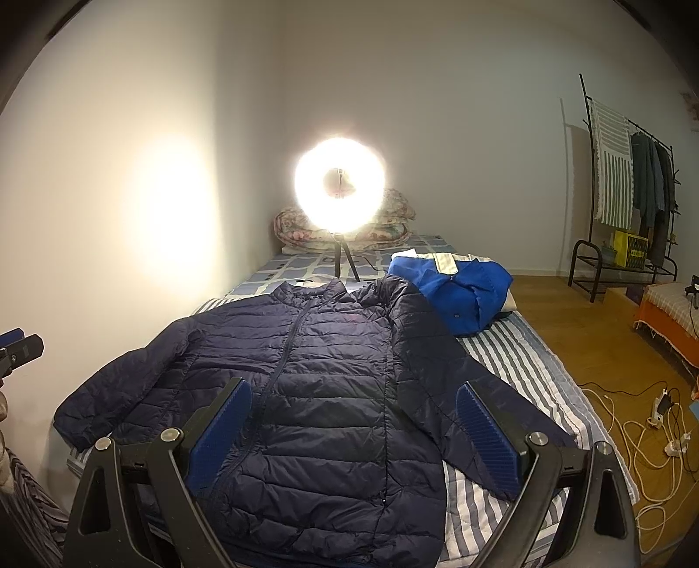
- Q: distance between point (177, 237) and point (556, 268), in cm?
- Looks like 249.1 cm.
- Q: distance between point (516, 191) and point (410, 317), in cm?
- Looks like 173.0 cm.
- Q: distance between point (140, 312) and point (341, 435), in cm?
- Looks like 56.9 cm.
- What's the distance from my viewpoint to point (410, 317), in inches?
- 19.9 in or so.
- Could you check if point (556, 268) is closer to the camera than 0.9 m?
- No.
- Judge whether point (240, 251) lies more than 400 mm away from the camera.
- Yes.
